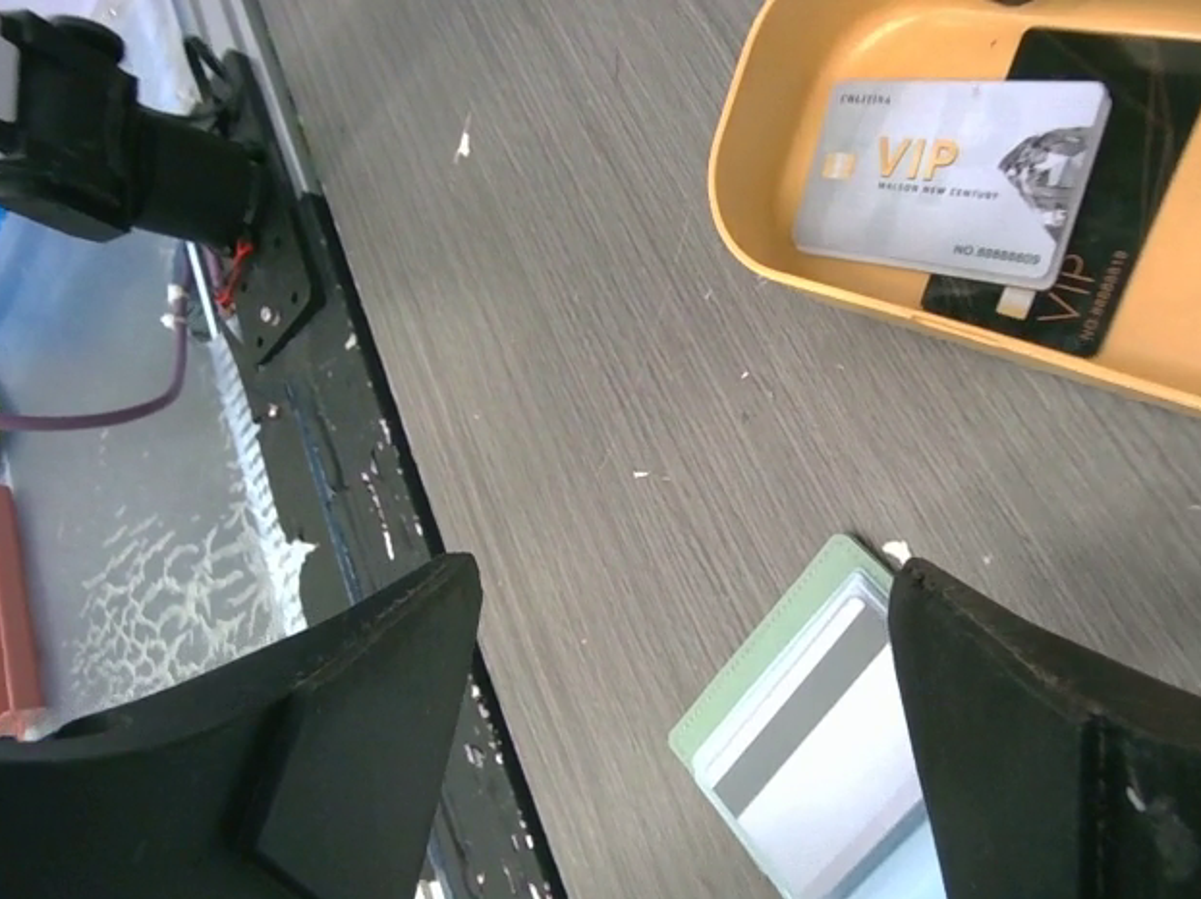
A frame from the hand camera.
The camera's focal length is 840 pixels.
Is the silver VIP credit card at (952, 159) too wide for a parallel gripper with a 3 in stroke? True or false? false
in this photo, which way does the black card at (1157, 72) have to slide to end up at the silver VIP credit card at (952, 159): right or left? left
